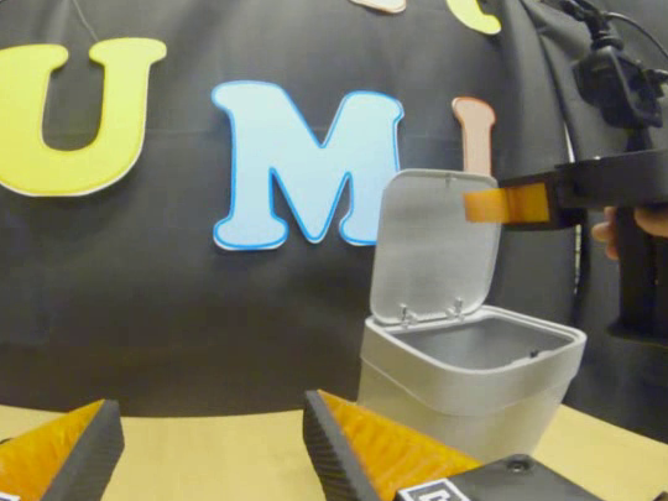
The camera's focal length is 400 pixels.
In the comparison between pixel (385, 14) and the grey desktop bin at pixel (468, 385), the closer to the camera is the grey desktop bin at pixel (468, 385).
Seen from the camera, pixel (234, 193) lies at a depth of 62.9 cm.
Pixel (234, 193) and pixel (167, 183) are 11.3 cm apart.
